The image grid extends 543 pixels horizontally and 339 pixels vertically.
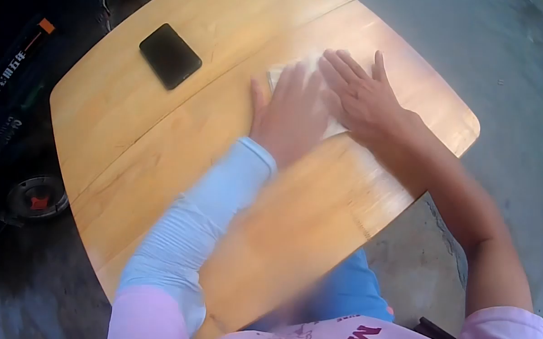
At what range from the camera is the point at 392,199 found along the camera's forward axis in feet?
1.156

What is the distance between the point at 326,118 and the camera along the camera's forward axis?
37.5 cm

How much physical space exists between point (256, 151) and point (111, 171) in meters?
0.281

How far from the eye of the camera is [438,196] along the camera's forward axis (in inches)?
12.32

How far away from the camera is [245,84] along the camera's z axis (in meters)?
0.425

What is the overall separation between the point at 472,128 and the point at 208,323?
506 mm

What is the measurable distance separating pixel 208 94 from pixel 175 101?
6.1cm

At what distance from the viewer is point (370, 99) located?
35.5 centimetres

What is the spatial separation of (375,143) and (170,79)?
35.7 cm

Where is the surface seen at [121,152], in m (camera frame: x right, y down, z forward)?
(-0.266, -0.030, 0.437)

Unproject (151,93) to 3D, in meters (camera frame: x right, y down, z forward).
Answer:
(-0.219, -0.137, 0.456)

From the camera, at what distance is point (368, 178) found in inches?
14.08

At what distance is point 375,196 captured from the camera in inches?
13.98

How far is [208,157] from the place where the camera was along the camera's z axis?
40.9 centimetres

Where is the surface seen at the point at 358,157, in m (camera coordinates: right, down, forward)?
(0.118, -0.016, 0.362)

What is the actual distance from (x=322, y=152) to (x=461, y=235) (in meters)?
0.223

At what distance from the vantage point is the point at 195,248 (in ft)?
1.026

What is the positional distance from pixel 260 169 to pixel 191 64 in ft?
0.819
